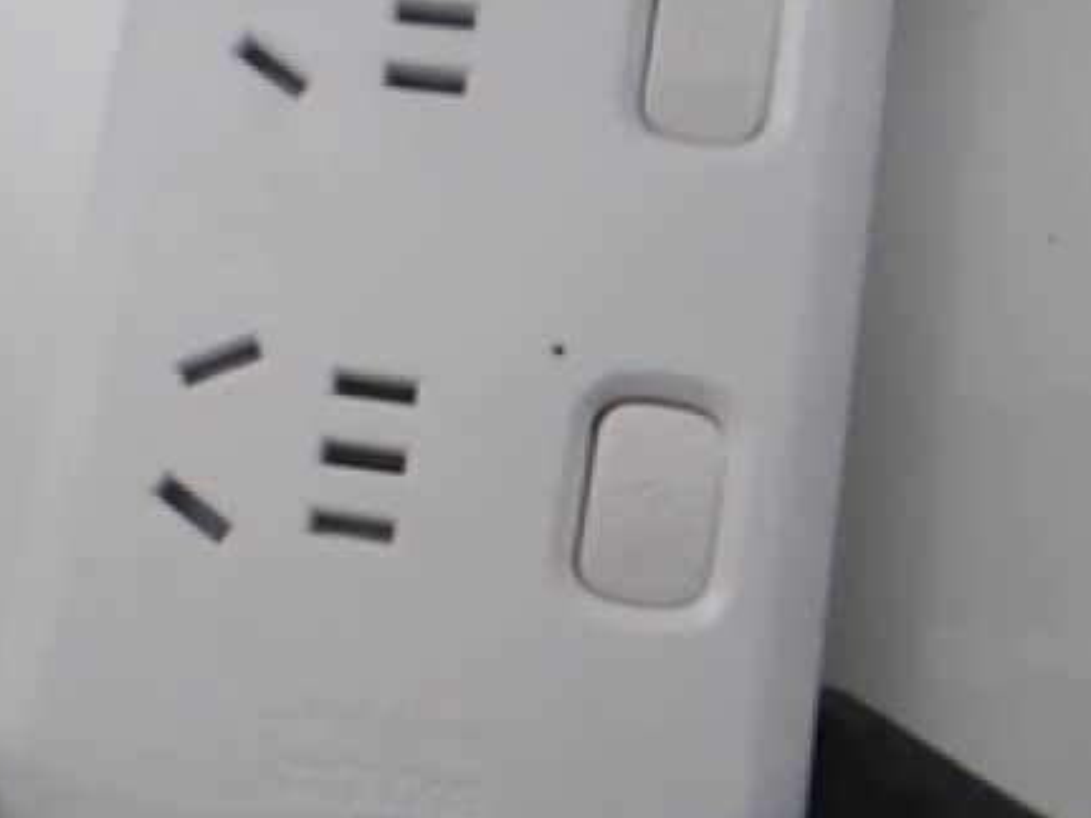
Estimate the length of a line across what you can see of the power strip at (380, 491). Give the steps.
True size: about 6.6 cm
Endpoints: (67, 458), (832, 540)
Size in the image = sqrt((832 - 67)^2 + (540 - 458)^2) = 769 px
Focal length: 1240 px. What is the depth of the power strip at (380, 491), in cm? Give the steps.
Depth = focal length * true size / size in the image = 1240 * 6.6 / 769 = 10.6 cm
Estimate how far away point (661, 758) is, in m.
0.100
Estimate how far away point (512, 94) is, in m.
0.111
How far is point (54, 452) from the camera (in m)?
0.110
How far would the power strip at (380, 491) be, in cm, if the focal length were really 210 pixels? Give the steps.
Depth = focal length * true size / size in the image = 210 * 6.6 / 769 = 1.8 cm
